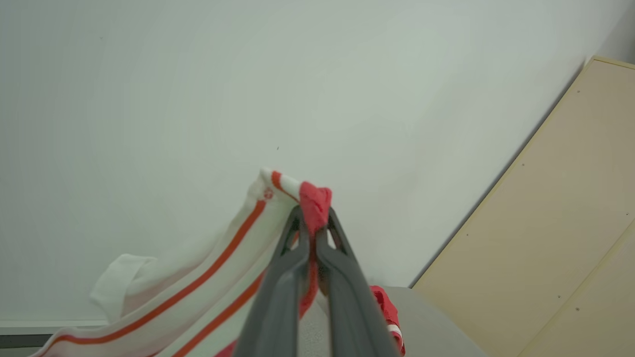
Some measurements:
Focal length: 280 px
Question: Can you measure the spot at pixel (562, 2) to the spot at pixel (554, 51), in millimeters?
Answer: They're about 170 millimeters apart.

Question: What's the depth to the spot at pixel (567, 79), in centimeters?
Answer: About 115.5 centimeters from the camera.

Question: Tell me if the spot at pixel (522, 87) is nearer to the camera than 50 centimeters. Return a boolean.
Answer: false

